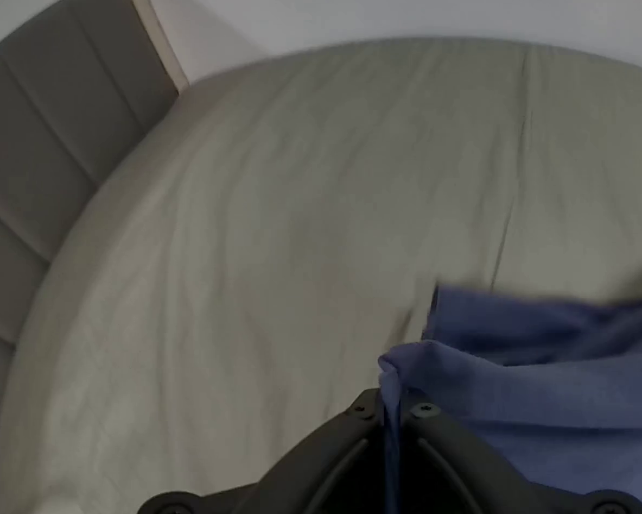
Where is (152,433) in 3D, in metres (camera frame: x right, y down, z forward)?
(-0.124, 0.118, 0.175)

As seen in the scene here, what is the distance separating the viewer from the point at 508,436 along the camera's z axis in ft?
0.387

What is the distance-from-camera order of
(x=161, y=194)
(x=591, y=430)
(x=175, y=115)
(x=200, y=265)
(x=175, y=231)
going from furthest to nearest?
(x=175, y=115) > (x=161, y=194) > (x=175, y=231) > (x=200, y=265) > (x=591, y=430)

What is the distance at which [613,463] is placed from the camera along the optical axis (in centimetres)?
8.5

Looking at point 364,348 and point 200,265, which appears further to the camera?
point 200,265

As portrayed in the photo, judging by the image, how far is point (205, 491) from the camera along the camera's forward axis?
144mm

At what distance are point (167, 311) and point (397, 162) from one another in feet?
0.734

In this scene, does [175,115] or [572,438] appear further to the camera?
[175,115]

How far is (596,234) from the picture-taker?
0.510 feet

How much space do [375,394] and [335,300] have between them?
9.2 cm

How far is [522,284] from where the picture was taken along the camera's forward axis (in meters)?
0.157

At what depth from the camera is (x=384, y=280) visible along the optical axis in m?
0.189

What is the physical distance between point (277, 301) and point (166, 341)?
0.313 ft

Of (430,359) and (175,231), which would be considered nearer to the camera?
(430,359)

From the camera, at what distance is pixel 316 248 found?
0.219 m

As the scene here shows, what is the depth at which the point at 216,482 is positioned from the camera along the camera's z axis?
0.147 metres

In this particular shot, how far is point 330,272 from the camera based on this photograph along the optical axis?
204 millimetres

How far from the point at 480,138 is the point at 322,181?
0.489 ft

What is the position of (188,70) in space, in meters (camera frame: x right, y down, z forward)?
(-0.342, -0.438, 0.629)

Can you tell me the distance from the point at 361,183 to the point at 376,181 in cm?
1.2

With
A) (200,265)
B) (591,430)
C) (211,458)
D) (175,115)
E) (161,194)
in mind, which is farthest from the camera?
(175,115)

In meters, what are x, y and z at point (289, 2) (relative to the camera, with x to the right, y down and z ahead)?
(-0.088, -0.470, 0.456)

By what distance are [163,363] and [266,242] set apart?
4.73 inches
